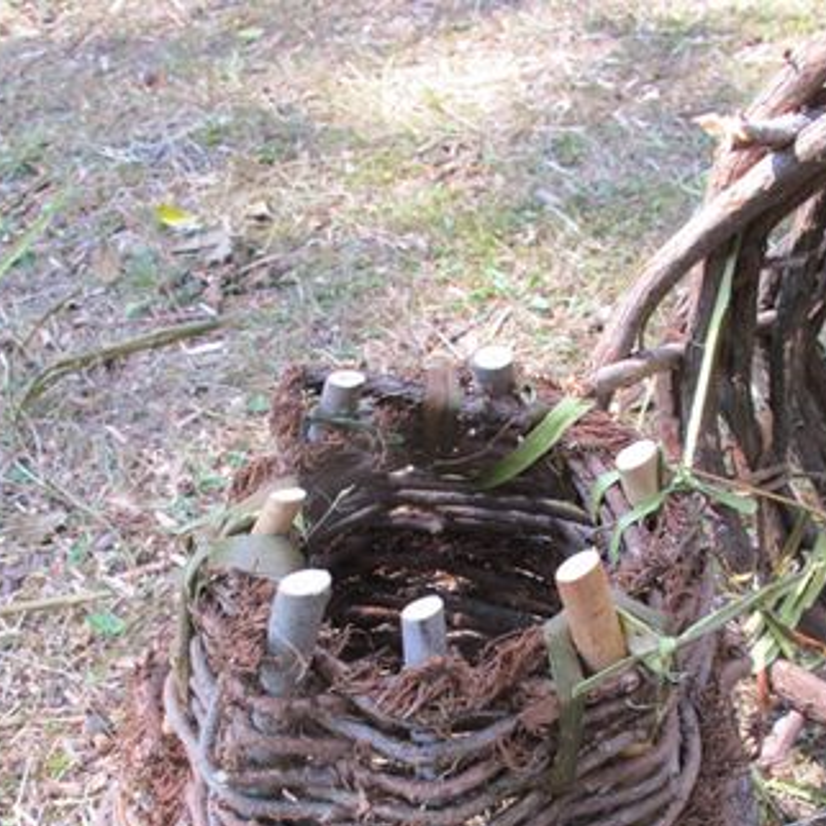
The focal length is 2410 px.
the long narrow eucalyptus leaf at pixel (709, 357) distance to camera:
1.50 m
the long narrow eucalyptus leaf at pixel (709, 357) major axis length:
0.14 m
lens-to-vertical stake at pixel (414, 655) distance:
1.12 m
